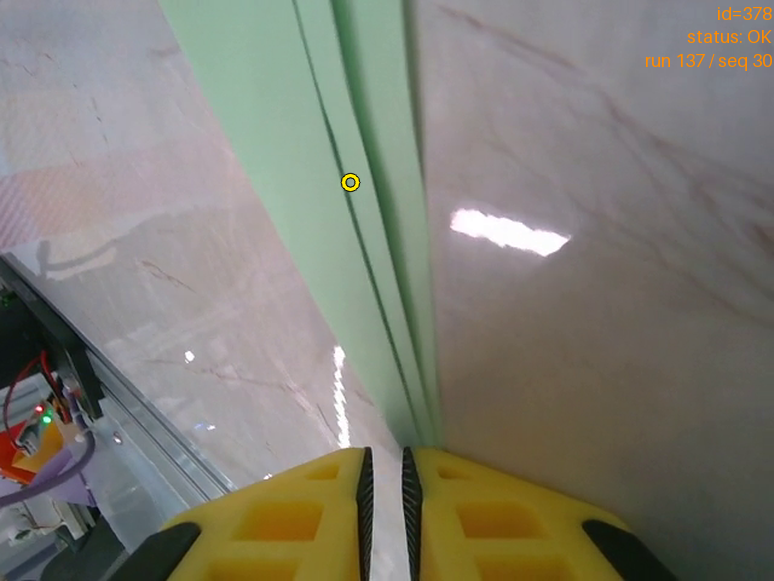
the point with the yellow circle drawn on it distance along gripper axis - 0.7 centimetres
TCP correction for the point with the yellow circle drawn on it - left 0.6 centimetres / up 5.5 centimetres
